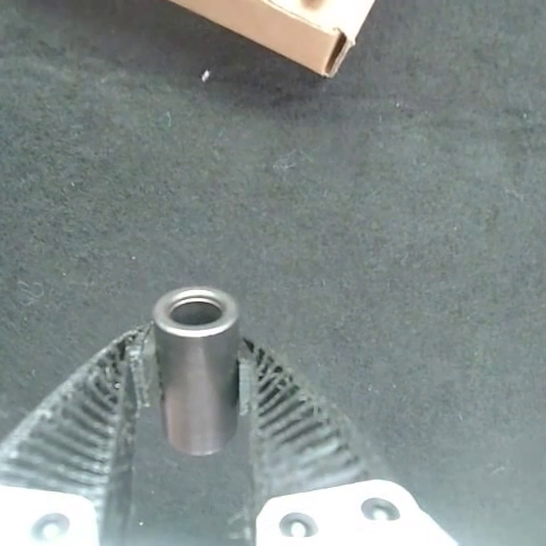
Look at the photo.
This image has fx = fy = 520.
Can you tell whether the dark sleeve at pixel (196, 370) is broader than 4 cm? no
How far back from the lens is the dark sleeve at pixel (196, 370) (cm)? 11.6
